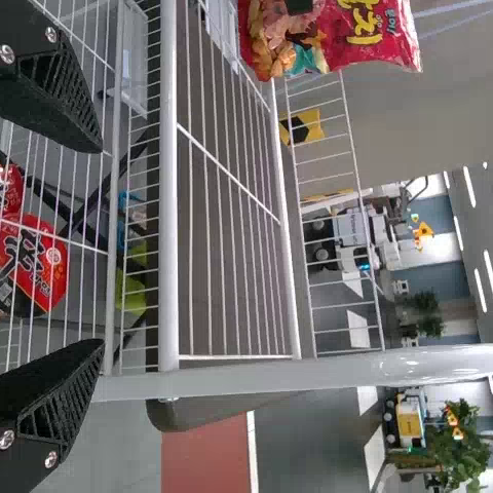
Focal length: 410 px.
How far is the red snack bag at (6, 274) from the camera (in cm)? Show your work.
Actual size ≈ 11.4 cm
Opposite edges: (2, 312), (12, 225)
Size in pixels = sqrt((12 - 2)^2 + (312 - 225)^2) = 88 px
Depth = focal length * actual size / size in pixels = 410 * 11.4 / 88 = 53.1 cm
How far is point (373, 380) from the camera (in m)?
0.195
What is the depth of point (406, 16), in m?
0.495
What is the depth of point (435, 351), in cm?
19.3
